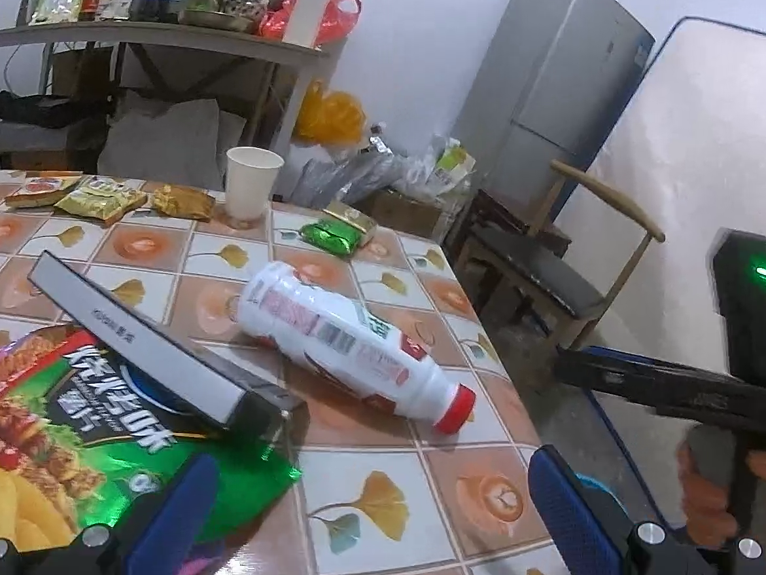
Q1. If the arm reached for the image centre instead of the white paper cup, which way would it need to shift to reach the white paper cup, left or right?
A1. Left.

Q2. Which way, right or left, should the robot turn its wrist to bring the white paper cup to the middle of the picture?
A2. Left.

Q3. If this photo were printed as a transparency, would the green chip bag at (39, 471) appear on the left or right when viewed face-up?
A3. Left.

